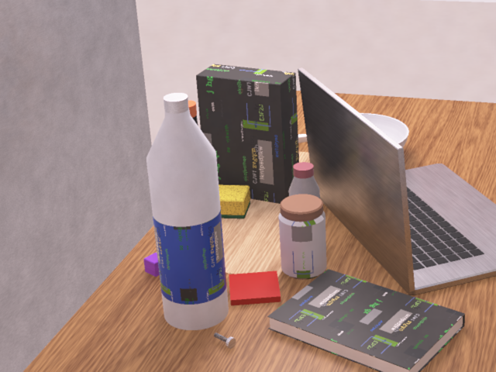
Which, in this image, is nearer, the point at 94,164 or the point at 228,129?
the point at 228,129

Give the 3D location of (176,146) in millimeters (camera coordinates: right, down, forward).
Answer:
(-87, -48, 1183)

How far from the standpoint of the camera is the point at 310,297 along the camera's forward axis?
4.268 ft

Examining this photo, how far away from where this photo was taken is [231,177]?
162.3cm

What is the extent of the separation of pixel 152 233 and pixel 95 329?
0.269m

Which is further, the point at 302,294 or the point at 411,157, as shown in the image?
the point at 411,157

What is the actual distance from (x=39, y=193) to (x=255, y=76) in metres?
0.526

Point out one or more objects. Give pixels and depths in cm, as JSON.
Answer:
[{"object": "book", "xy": [367, 323], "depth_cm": 123.7}, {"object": "jar", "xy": [302, 236], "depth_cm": 134.3}]

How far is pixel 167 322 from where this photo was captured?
4.270ft

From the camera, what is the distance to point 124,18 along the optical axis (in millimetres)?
2089

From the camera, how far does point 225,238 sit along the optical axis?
1.504 m

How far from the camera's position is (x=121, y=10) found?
207.2cm

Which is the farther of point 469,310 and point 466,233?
point 466,233

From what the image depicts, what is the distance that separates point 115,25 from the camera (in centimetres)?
205.5

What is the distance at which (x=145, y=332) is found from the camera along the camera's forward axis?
50.51 inches

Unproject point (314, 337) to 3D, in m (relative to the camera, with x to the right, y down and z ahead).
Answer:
(0.084, 0.192, 1.228)

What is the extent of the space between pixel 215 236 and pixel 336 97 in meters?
0.299

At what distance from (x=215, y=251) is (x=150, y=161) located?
146 millimetres
